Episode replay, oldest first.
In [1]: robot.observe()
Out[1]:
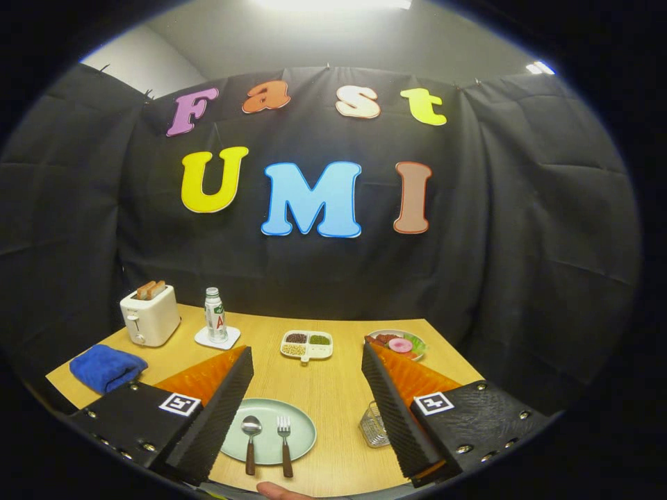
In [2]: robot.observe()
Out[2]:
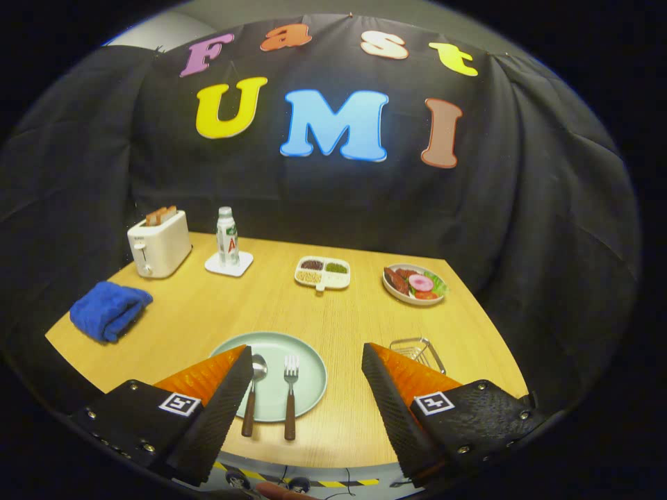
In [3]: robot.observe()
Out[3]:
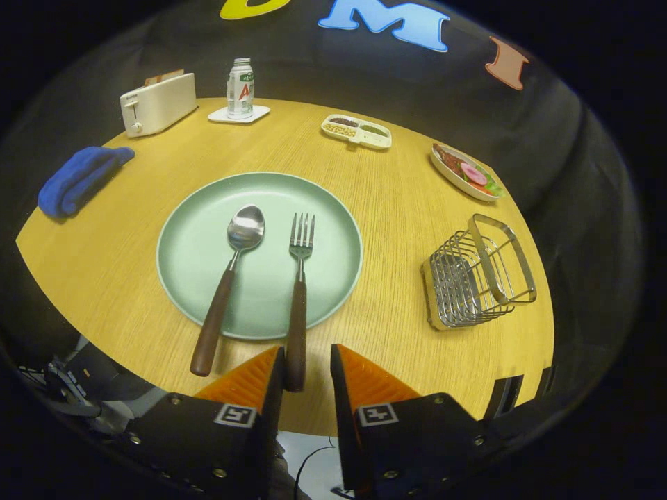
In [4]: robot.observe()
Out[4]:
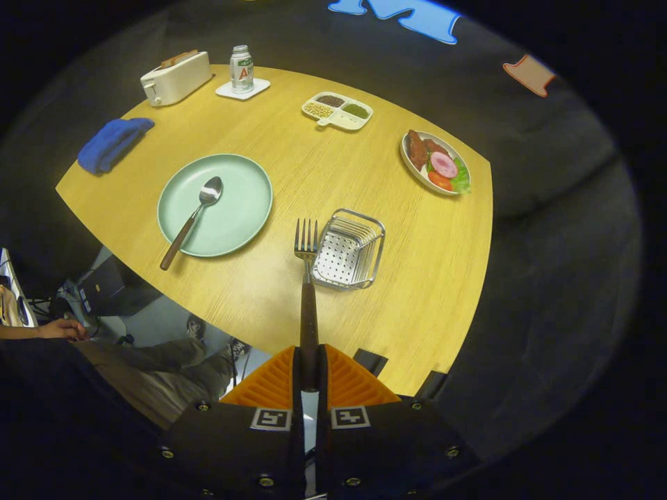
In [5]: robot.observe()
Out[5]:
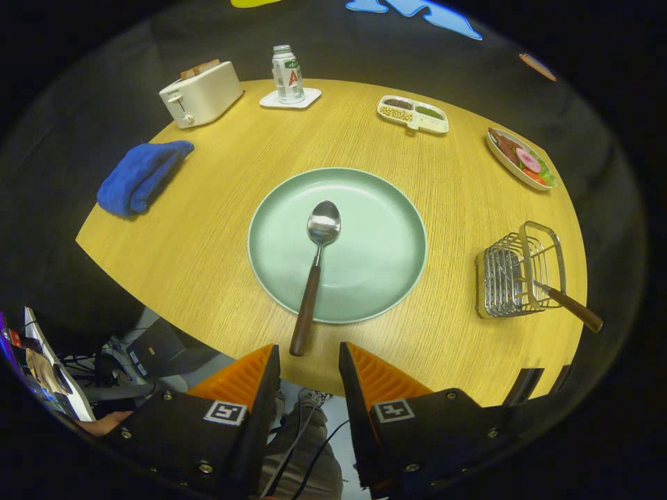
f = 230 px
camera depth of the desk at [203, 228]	28cm.
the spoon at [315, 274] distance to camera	22cm.
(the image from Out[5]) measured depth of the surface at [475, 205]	30cm.
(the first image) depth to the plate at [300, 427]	30cm.
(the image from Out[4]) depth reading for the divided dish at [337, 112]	47cm.
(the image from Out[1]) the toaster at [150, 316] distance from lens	47cm.
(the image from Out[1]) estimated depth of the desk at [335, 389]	45cm.
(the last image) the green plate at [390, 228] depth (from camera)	27cm.
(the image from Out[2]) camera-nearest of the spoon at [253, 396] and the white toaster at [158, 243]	The spoon.
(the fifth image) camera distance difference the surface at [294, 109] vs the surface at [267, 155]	8cm.
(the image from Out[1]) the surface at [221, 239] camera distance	83cm.
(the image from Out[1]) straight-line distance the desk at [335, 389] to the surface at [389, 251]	58cm.
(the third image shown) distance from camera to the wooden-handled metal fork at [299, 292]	19cm.
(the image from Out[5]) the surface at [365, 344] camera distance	22cm.
